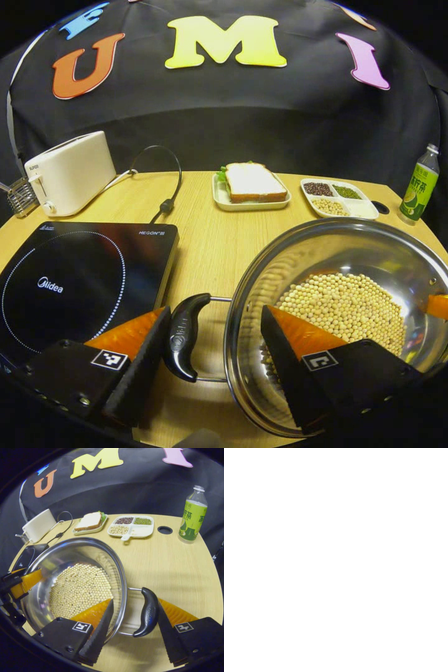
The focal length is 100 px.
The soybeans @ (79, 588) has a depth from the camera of 8.7 in.
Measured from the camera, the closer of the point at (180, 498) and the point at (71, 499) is the point at (180, 498).
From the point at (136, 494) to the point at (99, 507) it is 9.6 in.
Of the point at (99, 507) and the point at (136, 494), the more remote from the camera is the point at (99, 507).
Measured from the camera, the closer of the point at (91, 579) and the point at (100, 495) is the point at (91, 579).
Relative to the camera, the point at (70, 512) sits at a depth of 24.3 in.
